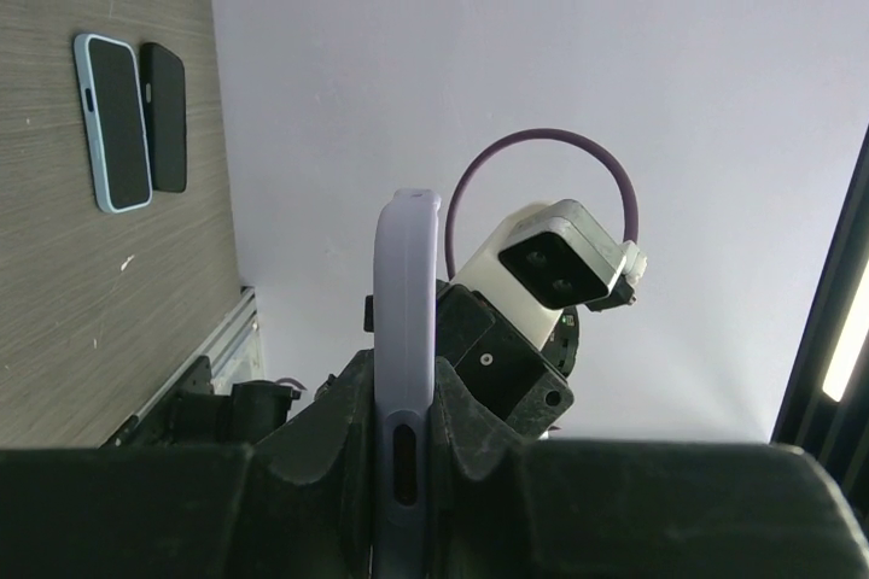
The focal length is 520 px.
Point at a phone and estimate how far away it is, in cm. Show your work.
Position in the image: (106, 59)
Opposite edges: (102, 36), (127, 210)
Apparent size = √((127 - 102)² + (210 - 36)²) = 176 px
Actual size ≈ 15.3 cm
Distance = focal length · actual size / apparent size = 520 · 15.3 / 176 = 45.2 cm
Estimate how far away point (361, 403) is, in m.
0.096
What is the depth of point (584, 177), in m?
0.783
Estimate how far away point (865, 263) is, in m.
2.293
